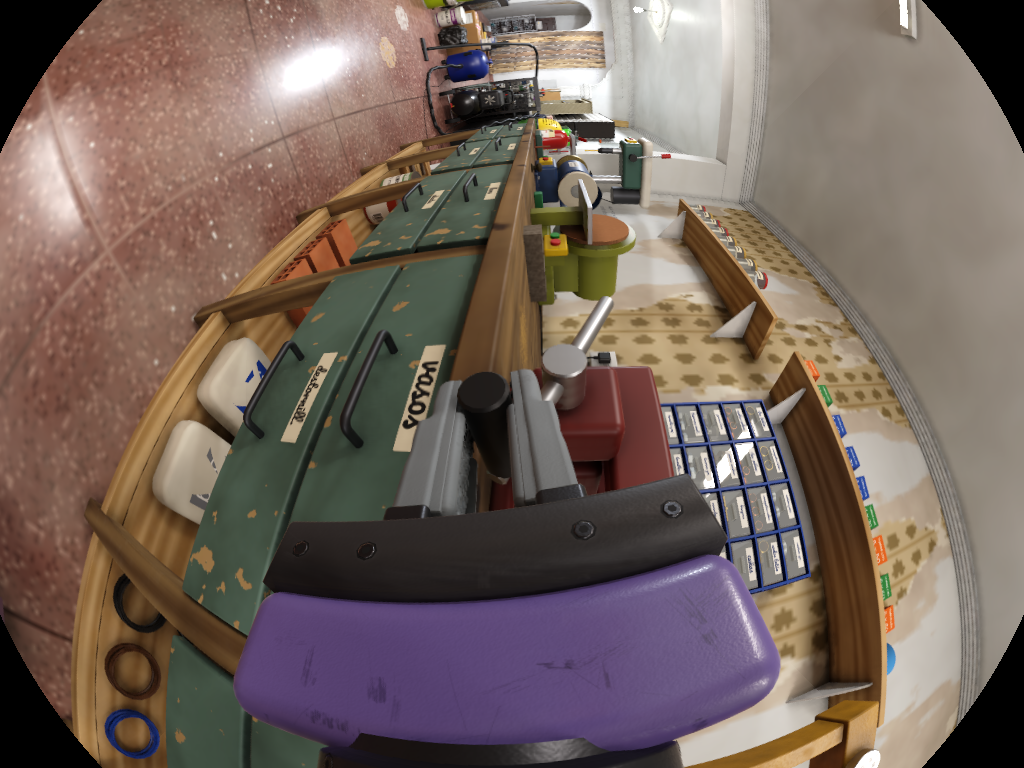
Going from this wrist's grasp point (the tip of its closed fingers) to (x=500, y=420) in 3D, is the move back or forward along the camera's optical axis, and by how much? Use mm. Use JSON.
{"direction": "back", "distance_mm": 26}

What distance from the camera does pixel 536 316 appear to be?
89.6 cm

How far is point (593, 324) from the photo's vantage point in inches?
8.86

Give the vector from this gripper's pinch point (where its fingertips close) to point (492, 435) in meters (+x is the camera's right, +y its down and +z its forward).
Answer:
(0.002, 0.012, -0.021)

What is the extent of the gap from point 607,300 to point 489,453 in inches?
6.13

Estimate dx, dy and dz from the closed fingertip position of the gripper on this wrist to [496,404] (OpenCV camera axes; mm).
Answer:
(4, -1, -32)

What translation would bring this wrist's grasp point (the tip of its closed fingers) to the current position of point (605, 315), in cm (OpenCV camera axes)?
(7.7, -5.8, 8.1)

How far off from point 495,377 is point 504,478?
0.06 m

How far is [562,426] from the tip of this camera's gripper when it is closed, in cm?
7.3

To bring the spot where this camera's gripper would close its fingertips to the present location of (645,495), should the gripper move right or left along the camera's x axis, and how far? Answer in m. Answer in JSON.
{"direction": "right", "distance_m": 0.036}

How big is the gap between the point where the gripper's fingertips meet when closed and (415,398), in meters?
0.18

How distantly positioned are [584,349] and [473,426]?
11.1 cm

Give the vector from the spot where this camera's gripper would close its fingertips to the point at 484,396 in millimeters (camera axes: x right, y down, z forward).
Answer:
(-1, -4, -30)

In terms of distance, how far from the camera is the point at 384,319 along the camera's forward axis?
408 millimetres

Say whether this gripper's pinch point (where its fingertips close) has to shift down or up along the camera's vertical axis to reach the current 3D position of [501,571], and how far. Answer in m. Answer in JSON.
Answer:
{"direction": "down", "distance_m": 0.024}

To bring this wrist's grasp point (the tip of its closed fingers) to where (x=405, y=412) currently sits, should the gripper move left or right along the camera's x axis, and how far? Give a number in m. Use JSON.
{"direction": "left", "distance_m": 0.090}

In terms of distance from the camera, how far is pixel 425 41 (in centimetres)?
179.5

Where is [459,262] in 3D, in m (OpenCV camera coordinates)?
(-0.078, -0.180, 0.476)

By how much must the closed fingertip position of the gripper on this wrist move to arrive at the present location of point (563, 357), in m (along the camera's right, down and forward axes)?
(0.040, -0.024, 0.047)

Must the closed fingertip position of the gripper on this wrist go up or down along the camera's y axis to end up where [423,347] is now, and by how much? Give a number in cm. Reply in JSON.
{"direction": "up", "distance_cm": 4.8}
